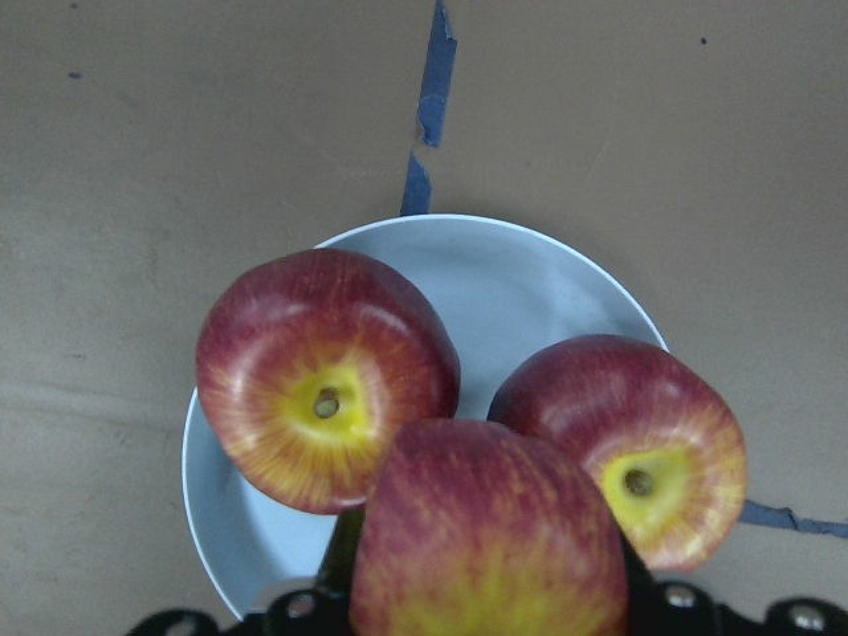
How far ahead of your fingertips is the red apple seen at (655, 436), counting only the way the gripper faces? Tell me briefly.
About 13 mm.
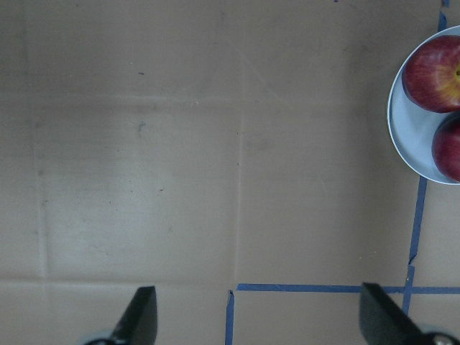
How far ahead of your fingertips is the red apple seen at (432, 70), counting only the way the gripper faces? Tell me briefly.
About 191 mm.
